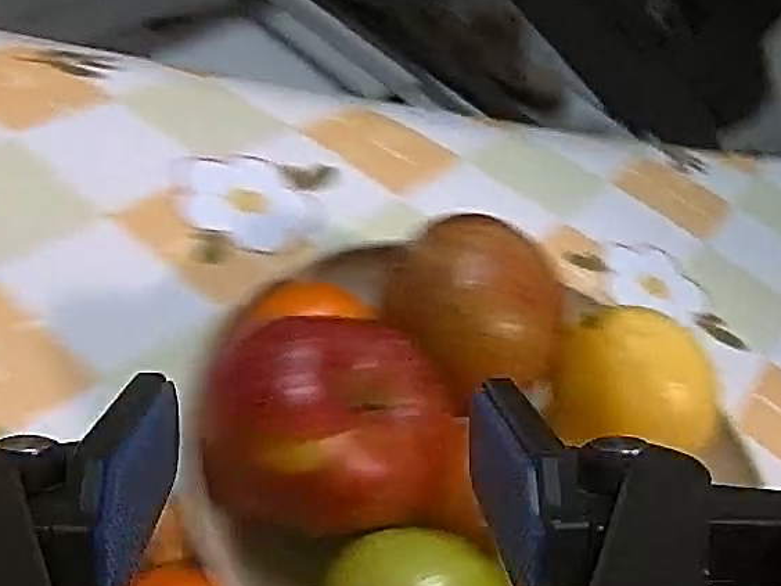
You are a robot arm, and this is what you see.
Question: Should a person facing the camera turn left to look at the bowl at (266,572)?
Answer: No

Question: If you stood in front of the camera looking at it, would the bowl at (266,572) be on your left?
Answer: No

